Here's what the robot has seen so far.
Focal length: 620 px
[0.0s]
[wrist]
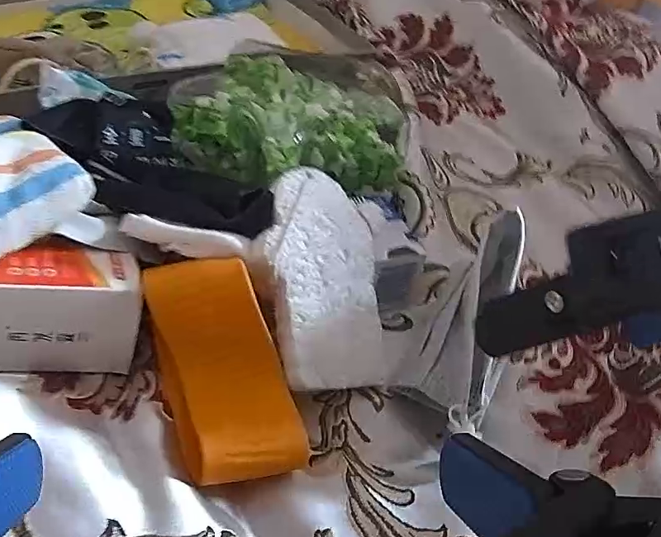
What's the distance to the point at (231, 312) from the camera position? about 23.5 cm
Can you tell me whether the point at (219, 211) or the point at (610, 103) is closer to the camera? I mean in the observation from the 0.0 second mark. the point at (219, 211)
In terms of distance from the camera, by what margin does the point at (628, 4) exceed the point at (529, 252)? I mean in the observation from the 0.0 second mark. about 17.5 cm
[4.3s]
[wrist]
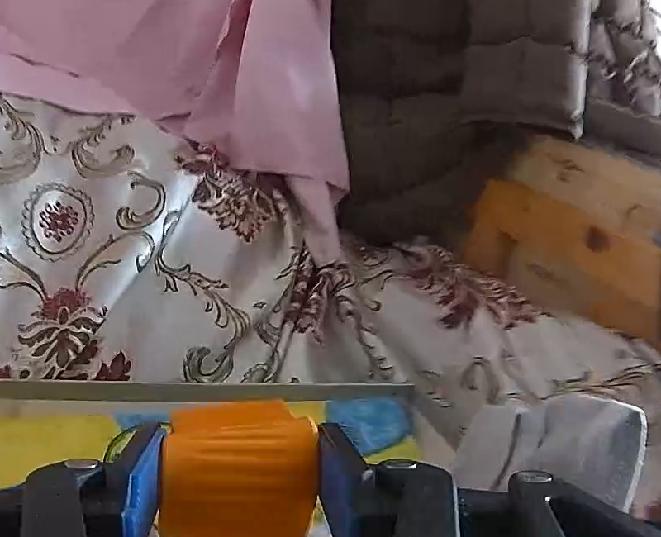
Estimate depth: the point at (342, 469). about 11.1 cm
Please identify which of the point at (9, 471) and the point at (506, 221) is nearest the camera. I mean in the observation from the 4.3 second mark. the point at (9, 471)
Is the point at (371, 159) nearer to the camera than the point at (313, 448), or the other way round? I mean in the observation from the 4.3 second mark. the point at (313, 448)
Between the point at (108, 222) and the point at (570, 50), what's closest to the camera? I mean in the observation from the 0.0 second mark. the point at (108, 222)
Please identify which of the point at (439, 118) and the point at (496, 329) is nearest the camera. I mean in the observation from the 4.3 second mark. the point at (496, 329)
